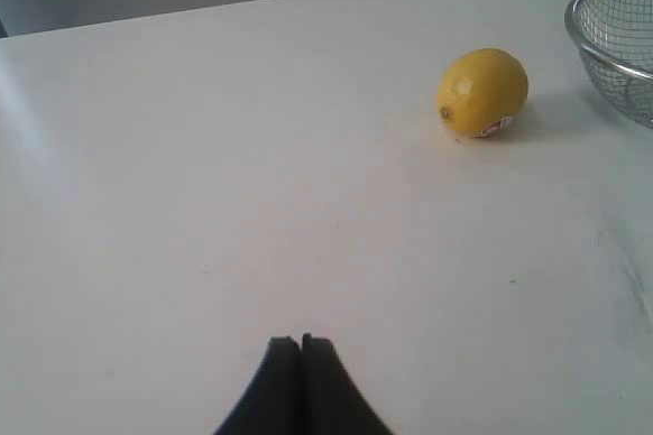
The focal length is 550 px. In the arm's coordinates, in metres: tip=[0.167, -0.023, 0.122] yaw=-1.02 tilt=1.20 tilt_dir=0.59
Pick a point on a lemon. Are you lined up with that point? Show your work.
Lemon: at (484, 93)
Spot straight below the gripper: below the picture
Error right in the picture: about 0.116 m
Error up in the picture: about 0.261 m
Picture right, in the arm's axes = (cos(yaw), sin(yaw)) = (cos(-1.02), sin(-1.02)) = (0.523, -0.852)
Picture up, in the arm's axes = (-sin(yaw), cos(yaw)) = (0.852, 0.523)
Move = error right * picture right + error up * picture up = 0.116 * (0.523, -0.852) + 0.261 * (0.852, 0.523) = (0.283, 0.038) m
Goal = tip + move = (0.167, -0.023) + (0.283, 0.038) = (0.450, 0.015) m
Length of the move = sqrt(0.283^2 + 0.038^2) = 0.286 m
Lined up (within 0.02 m)? 0.286 >= 0.02, so no
